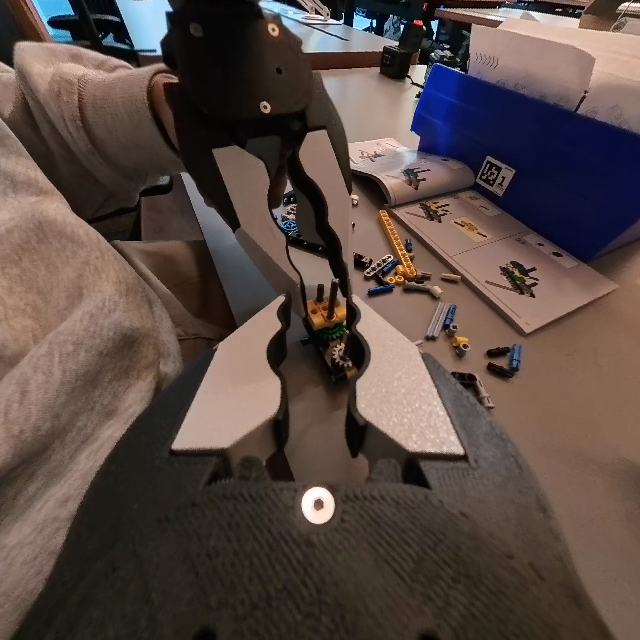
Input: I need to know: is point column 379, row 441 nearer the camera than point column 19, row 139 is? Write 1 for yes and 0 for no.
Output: 1
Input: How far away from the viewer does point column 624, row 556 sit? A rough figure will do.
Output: Point column 624, row 556 sits about 13 cm away.
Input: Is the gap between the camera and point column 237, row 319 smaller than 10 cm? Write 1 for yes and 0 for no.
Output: 0
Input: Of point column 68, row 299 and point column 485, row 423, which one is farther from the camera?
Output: That would be point column 68, row 299.
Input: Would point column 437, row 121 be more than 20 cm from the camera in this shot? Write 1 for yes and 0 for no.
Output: 1
